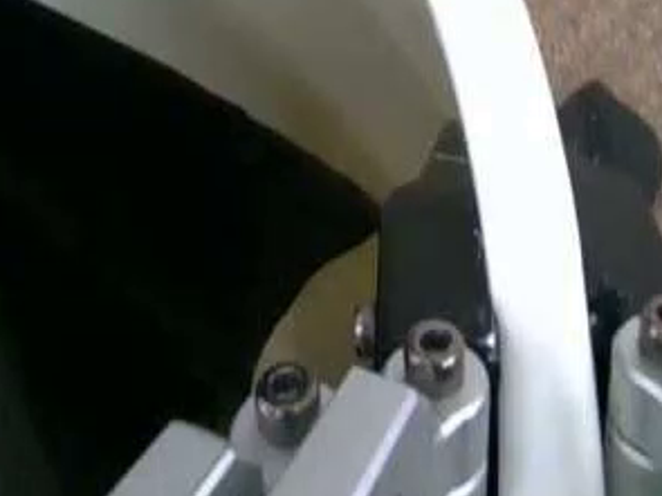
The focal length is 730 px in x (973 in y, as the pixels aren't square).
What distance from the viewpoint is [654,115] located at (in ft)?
1.166

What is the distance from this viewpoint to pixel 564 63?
381 millimetres

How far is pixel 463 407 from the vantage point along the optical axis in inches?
3.29

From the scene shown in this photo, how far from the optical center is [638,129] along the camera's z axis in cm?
35.6

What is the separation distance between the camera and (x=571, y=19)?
0.386 metres
